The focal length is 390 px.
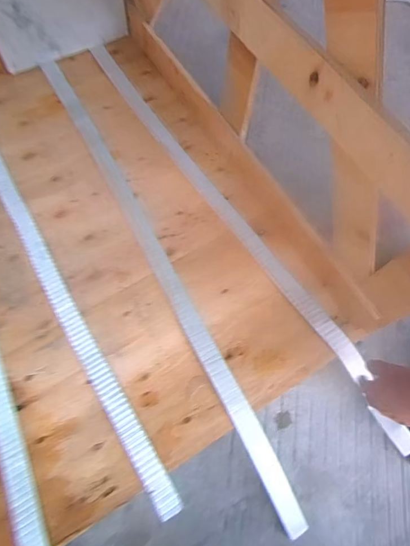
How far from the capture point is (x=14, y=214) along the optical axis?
792 millimetres

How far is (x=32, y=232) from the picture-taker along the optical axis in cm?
77.5

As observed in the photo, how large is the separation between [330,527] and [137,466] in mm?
383

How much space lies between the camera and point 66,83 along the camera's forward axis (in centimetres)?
92.2

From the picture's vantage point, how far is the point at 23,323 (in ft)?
2.348

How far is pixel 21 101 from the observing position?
35.99 inches

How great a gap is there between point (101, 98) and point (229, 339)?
64.5 centimetres

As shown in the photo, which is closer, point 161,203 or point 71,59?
point 161,203

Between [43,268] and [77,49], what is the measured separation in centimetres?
59.5

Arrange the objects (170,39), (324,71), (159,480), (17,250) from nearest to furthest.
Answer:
(324,71), (159,480), (17,250), (170,39)

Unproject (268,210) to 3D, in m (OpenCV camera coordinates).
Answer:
(0.133, -0.132, 0.805)

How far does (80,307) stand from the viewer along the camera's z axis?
0.728 m

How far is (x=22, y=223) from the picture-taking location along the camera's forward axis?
0.784m

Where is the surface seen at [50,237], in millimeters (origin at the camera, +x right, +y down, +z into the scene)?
(-308, -72, 773)

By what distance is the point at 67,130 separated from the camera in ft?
2.891

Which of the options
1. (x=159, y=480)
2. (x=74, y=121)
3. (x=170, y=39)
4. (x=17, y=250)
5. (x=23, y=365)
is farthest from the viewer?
(x=170, y=39)

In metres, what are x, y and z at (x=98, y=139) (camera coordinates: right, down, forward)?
(-0.238, -0.301, 0.863)

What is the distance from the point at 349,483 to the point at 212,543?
27.6cm

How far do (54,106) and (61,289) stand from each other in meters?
0.467

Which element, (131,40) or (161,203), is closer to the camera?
(161,203)

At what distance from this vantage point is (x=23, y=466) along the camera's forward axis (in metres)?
0.639

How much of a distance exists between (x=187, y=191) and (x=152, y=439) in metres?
0.484

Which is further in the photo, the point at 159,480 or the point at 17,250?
the point at 17,250
